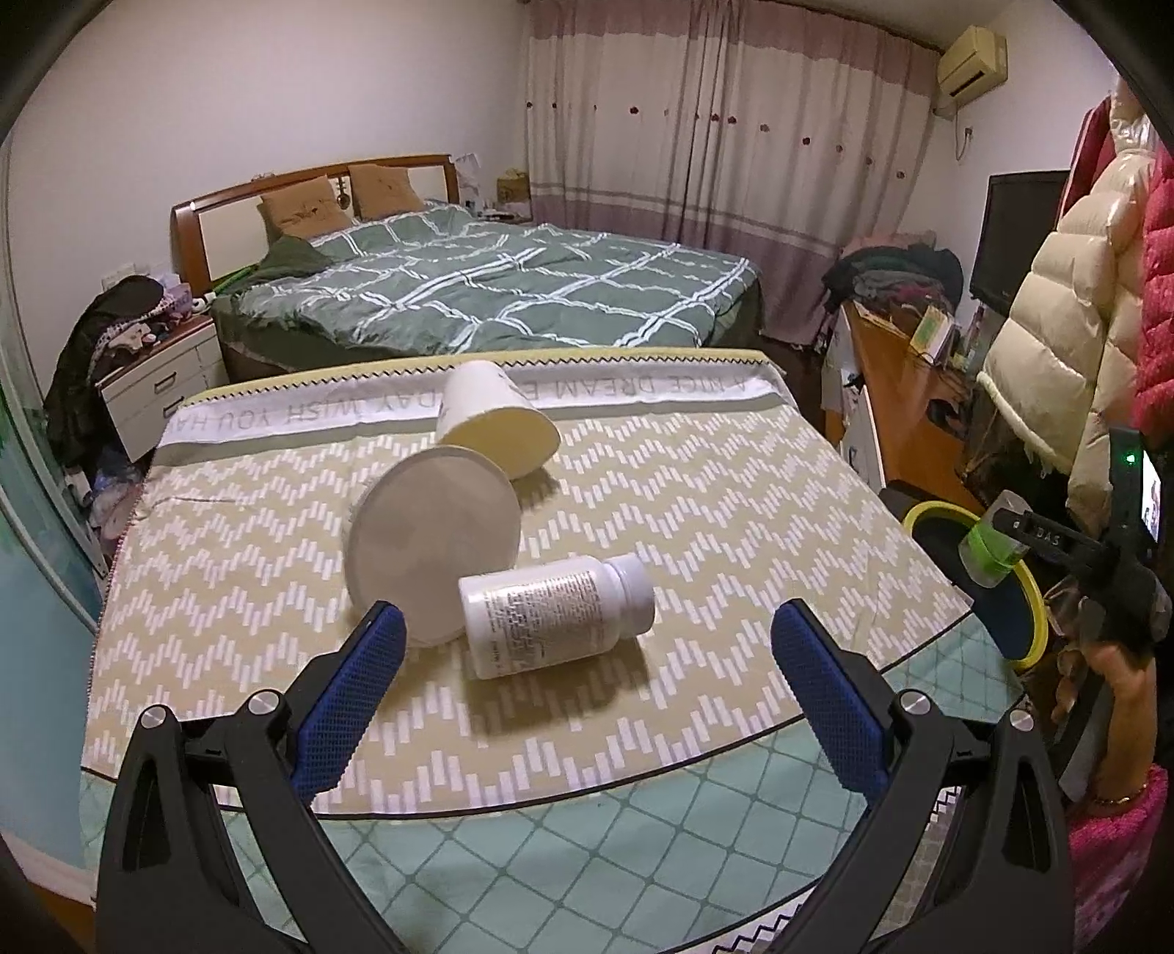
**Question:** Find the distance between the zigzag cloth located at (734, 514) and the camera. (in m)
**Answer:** It's roughly 0.303 m from the lens.

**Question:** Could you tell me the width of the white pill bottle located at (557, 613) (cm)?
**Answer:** Roughly 4.5 cm.

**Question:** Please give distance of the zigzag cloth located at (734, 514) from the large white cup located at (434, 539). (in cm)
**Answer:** That's roughly 20.5 cm.

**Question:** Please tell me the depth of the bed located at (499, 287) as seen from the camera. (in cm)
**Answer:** I'd estimate 123.3 cm.

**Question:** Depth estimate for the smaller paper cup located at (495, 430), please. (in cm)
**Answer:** Depth: 27.7 cm.

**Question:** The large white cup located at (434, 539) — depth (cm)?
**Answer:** 19.1 cm, roughly.

